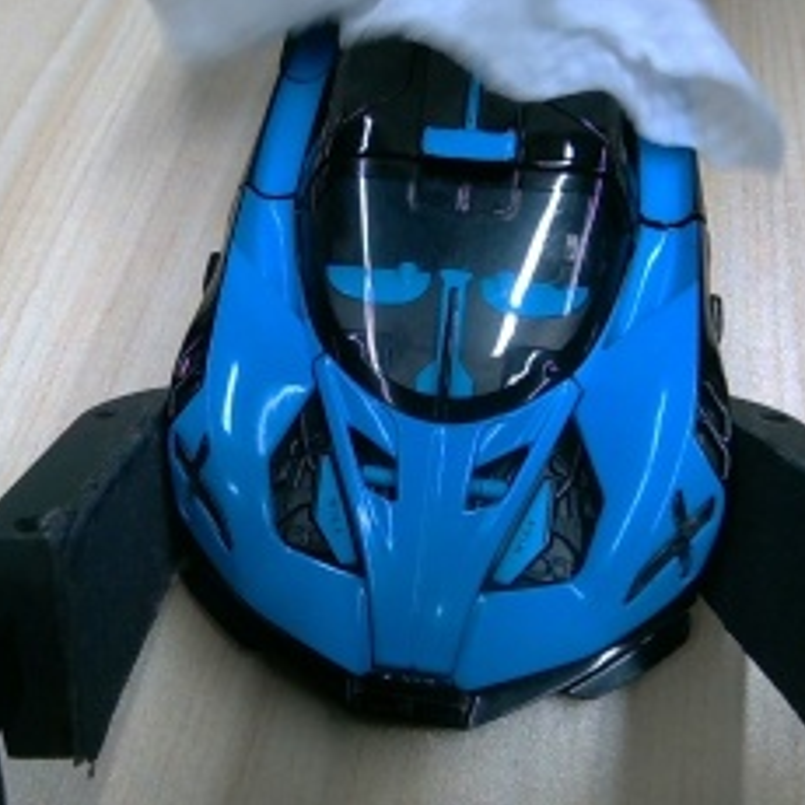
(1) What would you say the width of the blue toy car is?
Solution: Just about 59 millimetres.
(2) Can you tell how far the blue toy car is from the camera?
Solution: Around 79 millimetres.
